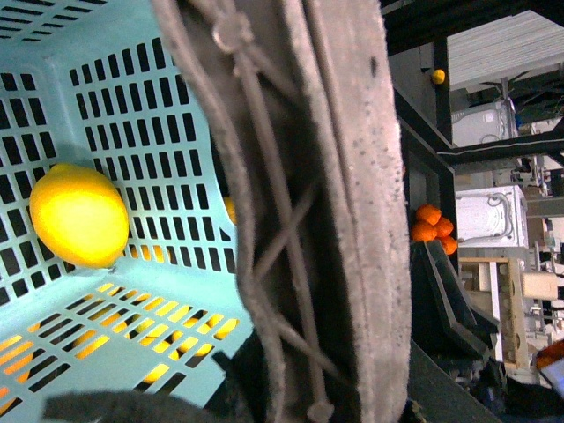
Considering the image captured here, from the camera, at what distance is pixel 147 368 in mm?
225

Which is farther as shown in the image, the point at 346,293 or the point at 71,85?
the point at 71,85

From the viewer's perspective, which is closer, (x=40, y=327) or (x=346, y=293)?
(x=346, y=293)

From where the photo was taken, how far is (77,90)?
0.29 metres

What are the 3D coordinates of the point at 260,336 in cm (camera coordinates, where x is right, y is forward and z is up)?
(-0.4, 7.0, -2.4)

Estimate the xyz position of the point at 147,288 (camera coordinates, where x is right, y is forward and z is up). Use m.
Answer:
(-0.117, 0.308, -0.063)

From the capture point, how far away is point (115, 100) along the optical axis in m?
0.28

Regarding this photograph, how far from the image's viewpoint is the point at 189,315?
273mm

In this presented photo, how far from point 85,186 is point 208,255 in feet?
0.37

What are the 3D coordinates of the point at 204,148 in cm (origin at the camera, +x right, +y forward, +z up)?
(-6.0, 27.3, 5.3)

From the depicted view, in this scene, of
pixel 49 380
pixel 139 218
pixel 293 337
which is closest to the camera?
pixel 293 337

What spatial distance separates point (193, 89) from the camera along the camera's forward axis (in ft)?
0.22

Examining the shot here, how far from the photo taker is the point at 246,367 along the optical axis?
0.08 meters

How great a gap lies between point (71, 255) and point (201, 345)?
0.424 feet

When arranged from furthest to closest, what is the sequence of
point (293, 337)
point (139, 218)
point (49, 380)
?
point (139, 218) → point (49, 380) → point (293, 337)

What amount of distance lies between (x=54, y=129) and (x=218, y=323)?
21.7cm

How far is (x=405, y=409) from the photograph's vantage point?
7.4cm

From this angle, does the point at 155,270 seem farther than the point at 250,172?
Yes

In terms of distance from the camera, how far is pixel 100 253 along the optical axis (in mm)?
288

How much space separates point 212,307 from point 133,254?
10.5 cm

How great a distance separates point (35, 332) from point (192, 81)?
0.29 m

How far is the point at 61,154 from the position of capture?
0.999 ft

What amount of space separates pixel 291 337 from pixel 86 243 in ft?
0.85
